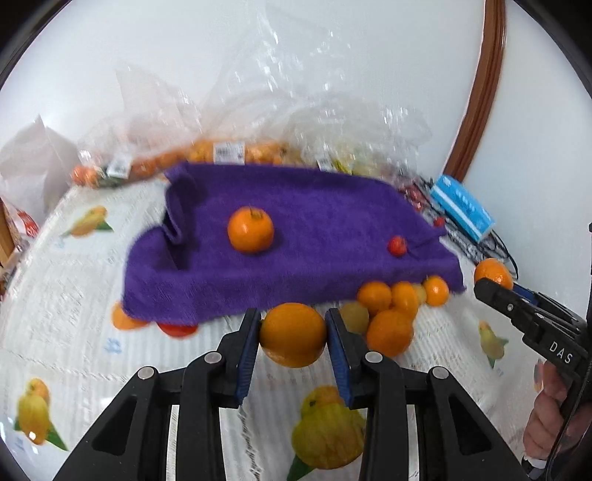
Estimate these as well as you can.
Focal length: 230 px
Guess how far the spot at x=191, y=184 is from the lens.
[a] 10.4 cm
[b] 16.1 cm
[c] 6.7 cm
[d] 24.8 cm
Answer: [d] 24.8 cm
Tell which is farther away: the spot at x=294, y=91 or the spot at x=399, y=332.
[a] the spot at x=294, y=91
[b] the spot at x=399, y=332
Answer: [a] the spot at x=294, y=91
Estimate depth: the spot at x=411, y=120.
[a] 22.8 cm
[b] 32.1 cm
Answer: [a] 22.8 cm
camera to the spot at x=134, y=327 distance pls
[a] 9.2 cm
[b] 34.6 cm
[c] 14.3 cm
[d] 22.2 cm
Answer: [c] 14.3 cm
